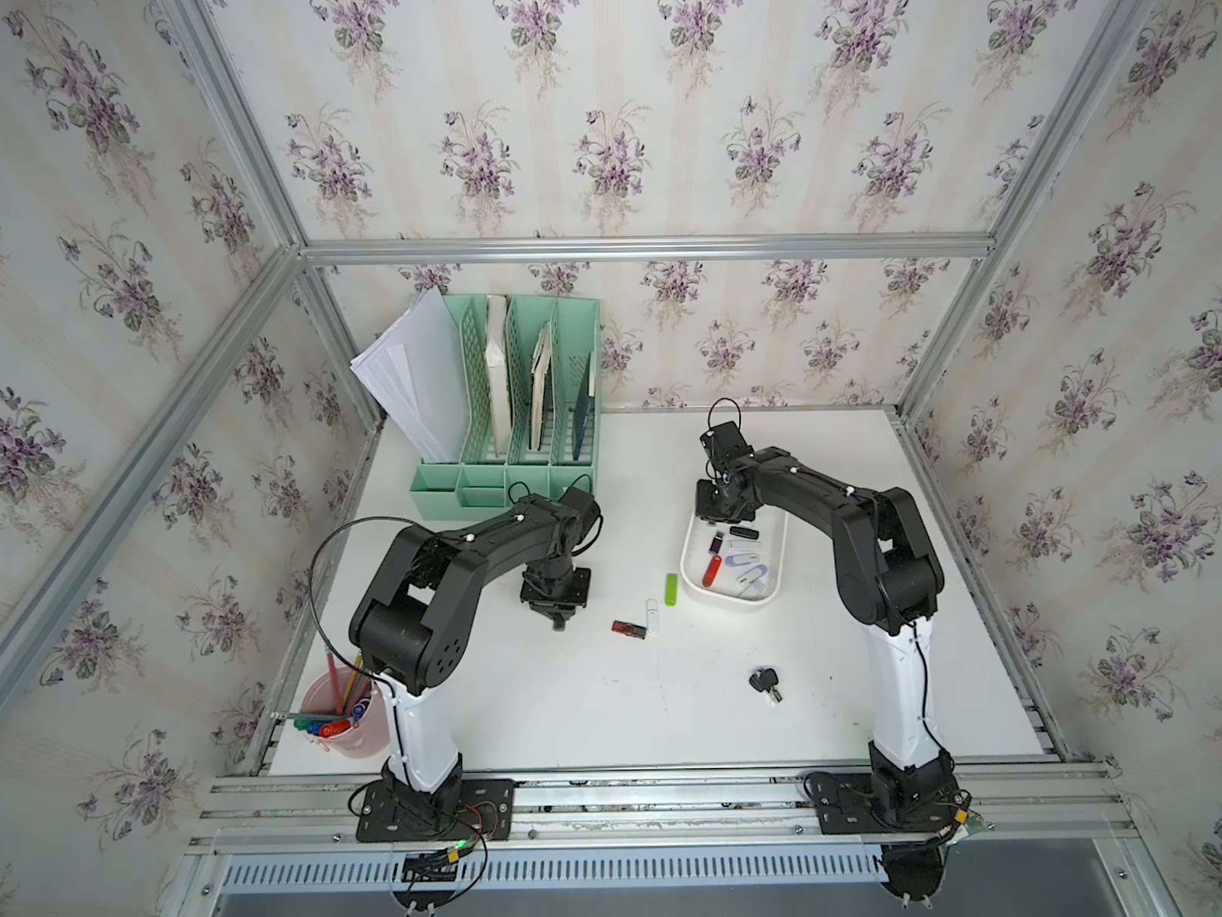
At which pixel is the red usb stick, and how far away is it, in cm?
(709, 578), 96.0 cm
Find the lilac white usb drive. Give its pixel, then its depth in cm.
(760, 572), 97.1 cm
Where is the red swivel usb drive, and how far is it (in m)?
(635, 630), 0.905 m
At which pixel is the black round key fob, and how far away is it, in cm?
(764, 680), 83.0 cm
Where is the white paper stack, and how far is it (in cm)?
(419, 368), 96.2 cm
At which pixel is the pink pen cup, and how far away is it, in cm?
(344, 713), 77.3 cm
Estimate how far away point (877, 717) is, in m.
0.662
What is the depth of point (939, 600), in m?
0.597
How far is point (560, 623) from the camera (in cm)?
90.6
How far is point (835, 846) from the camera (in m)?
0.730
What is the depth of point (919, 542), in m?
0.593
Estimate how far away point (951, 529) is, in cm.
109.6
